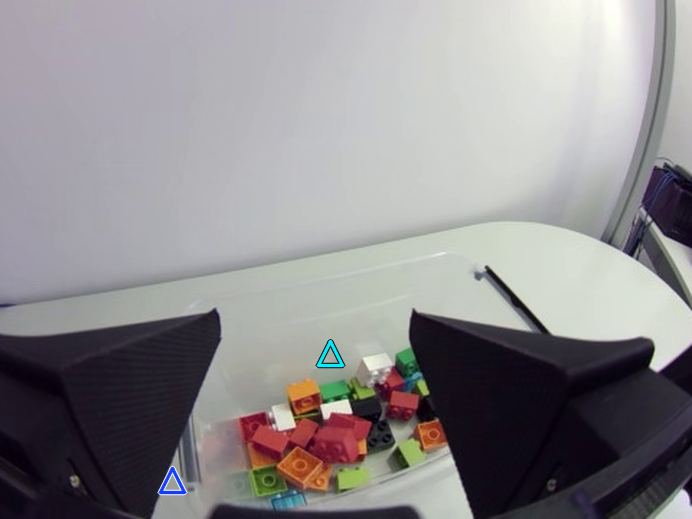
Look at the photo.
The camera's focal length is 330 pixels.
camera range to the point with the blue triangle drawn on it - 10.2 inches.
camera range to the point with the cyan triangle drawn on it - 13.0 inches.
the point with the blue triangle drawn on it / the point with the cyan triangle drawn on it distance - 9.2 inches.
